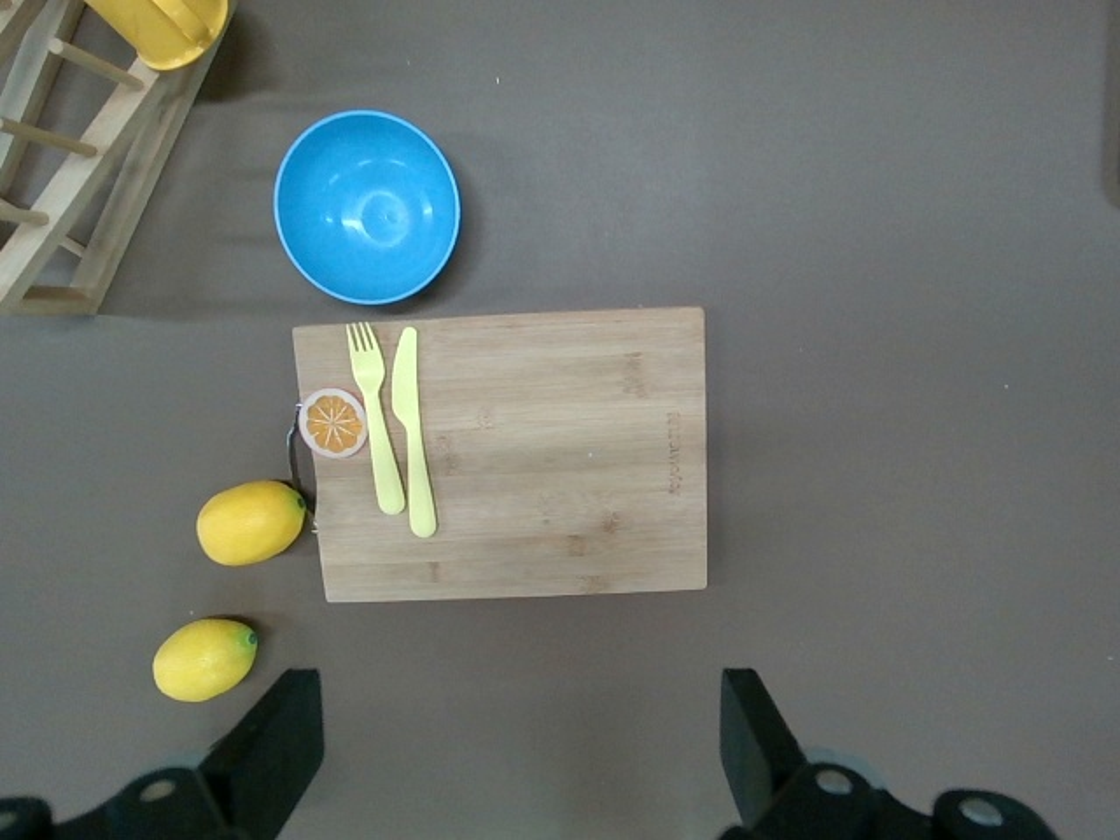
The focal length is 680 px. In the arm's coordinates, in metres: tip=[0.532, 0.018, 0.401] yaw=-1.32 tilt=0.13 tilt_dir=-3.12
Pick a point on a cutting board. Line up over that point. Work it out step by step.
Cutting board: at (566, 436)
Going straight down, the gripper lands at: (567, 399)
Offset right in the image ~ -0.002 m
Offset up in the image ~ -0.031 m
Image right, in the arm's axes = (cos(yaw), sin(yaw)) = (cos(-1.32), sin(-1.32)) = (0.248, -0.969)
Image up, in the arm's axes = (-sin(yaw), cos(yaw)) = (0.969, 0.248)
Move = offset right * image right + offset up * image up = -0.002 * (0.248, -0.969) + (-0.031) * (0.969, 0.248) = (-0.031, -0.006) m
New position = tip + move = (0.532, 0.018) + (-0.031, -0.006) = (0.501, 0.012) m
Distance to move = sqrt((-0.031)**2 + (-0.006)**2) = 0.032 m
Already lined up (within 0.02 m)? 0.032 >= 0.02, so no
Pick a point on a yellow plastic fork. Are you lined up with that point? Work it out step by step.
Yellow plastic fork: at (368, 363)
Going straight down, the gripper lands at: (567, 399)
Offset right in the image ~ -0.159 m
Offset up in the image ~ 0.033 m
Image right, in the arm's axes = (cos(yaw), sin(yaw)) = (cos(-1.32), sin(-1.32)) = (0.248, -0.969)
Image up, in the arm's axes = (-sin(yaw), cos(yaw)) = (0.969, 0.248)
Move = offset right * image right + offset up * image up = -0.159 * (0.248, -0.969) + 0.033 * (0.969, 0.248) = (-0.007, 0.162) m
New position = tip + move = (0.532, 0.018) + (-0.007, 0.162) = (0.525, 0.180) m
Distance to move = sqrt((-0.007)**2 + 0.162**2) = 0.162 m
Lined up (within 0.02 m)? 0.162 >= 0.02, so no
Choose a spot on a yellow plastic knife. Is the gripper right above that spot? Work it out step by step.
Yellow plastic knife: at (406, 385)
Going straight down, the gripper lands at: (567, 399)
Offset right in the image ~ -0.128 m
Offset up in the image ~ 0.014 m
Image right, in the arm's axes = (cos(yaw), sin(yaw)) = (cos(-1.32), sin(-1.32)) = (0.248, -0.969)
Image up, in the arm's axes = (-sin(yaw), cos(yaw)) = (0.969, 0.248)
Move = offset right * image right + offset up * image up = -0.128 * (0.248, -0.969) + 0.014 * (0.969, 0.248) = (-0.018, 0.128) m
New position = tip + move = (0.532, 0.018) + (-0.018, 0.128) = (0.514, 0.146) m
Distance to move = sqrt((-0.018)**2 + 0.128**2) = 0.129 m
Lined up (within 0.02 m)? 0.129 >= 0.02, so no
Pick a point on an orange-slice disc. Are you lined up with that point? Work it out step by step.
Orange-slice disc: at (333, 415)
Going straight down, the gripper lands at: (567, 399)
Offset right in the image ~ -0.191 m
Offset up in the image ~ -0.009 m
Image right, in the arm's axes = (cos(yaw), sin(yaw)) = (cos(-1.32), sin(-1.32)) = (0.248, -0.969)
Image up, in the arm's axes = (-sin(yaw), cos(yaw)) = (0.969, 0.248)
Move = offset right * image right + offset up * image up = -0.191 * (0.248, -0.969) + (-0.009) * (0.969, 0.248) = (-0.056, 0.183) m
New position = tip + move = (0.532, 0.018) + (-0.056, 0.183) = (0.476, 0.201) m
Distance to move = sqrt((-0.056)**2 + 0.183**2) = 0.191 m
Lined up (within 0.02 m)? 0.191 >= 0.02, so no
